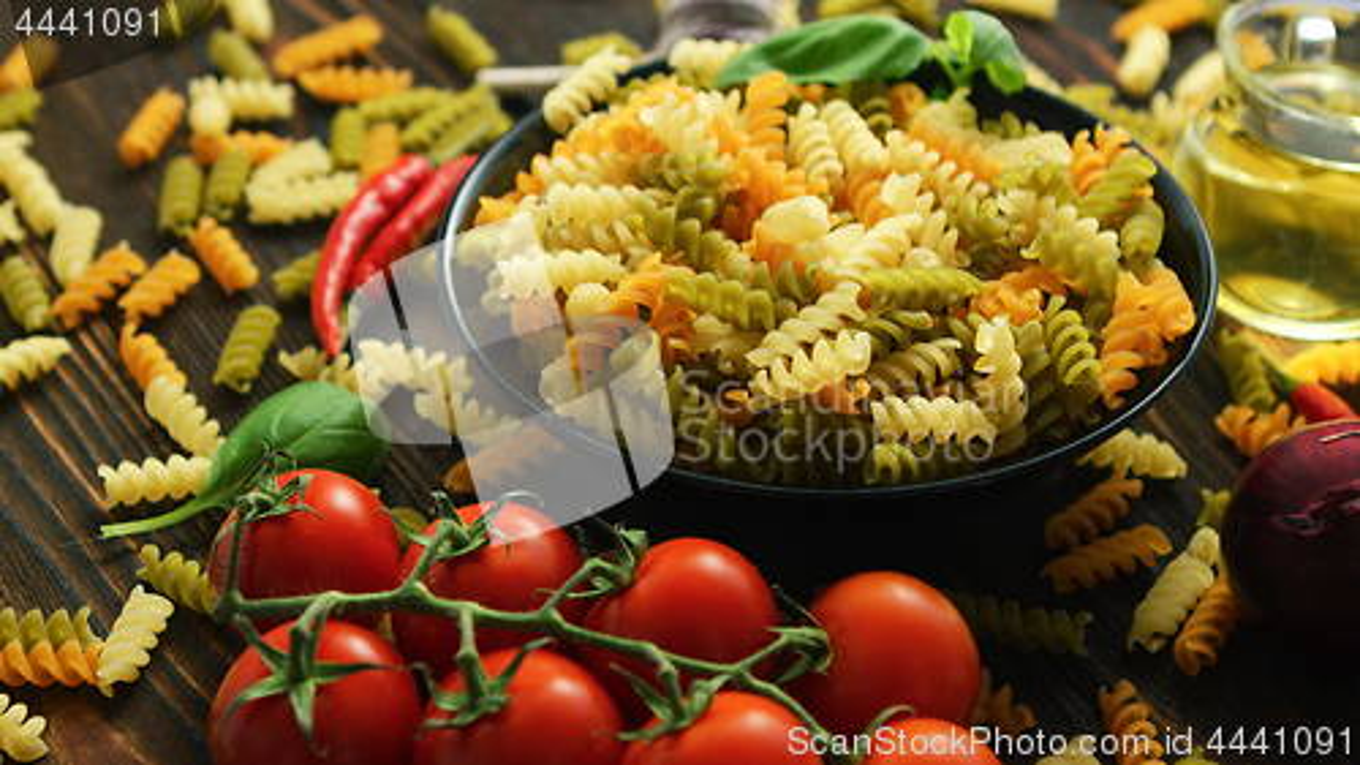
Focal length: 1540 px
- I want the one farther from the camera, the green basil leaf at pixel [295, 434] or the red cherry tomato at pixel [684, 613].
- The green basil leaf is deeper.
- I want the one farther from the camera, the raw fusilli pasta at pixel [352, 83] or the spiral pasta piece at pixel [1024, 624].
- The raw fusilli pasta is deeper.
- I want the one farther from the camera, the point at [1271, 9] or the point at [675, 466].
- The point at [1271, 9] is deeper.
